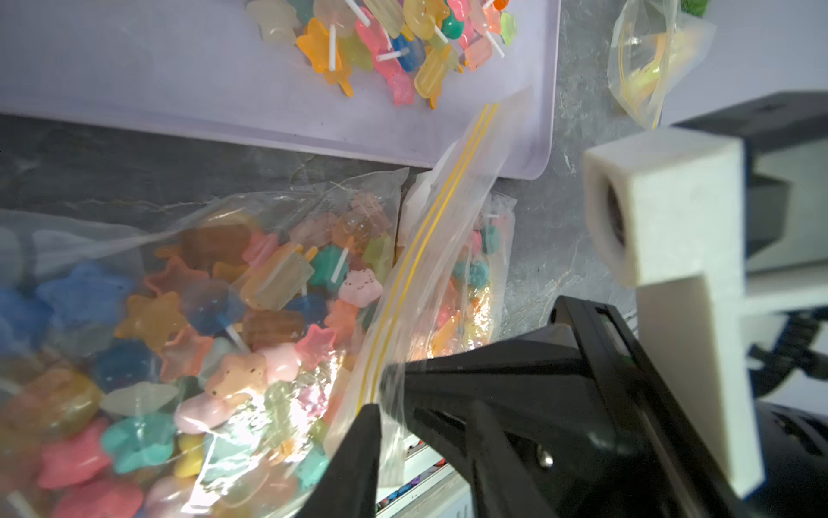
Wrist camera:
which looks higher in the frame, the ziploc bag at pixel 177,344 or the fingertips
the ziploc bag at pixel 177,344
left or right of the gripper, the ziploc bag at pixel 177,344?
left
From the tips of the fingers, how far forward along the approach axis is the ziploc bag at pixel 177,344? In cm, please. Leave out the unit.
2.5
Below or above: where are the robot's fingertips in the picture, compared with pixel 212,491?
above
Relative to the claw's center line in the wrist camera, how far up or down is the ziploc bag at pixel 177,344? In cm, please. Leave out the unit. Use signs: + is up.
0.8
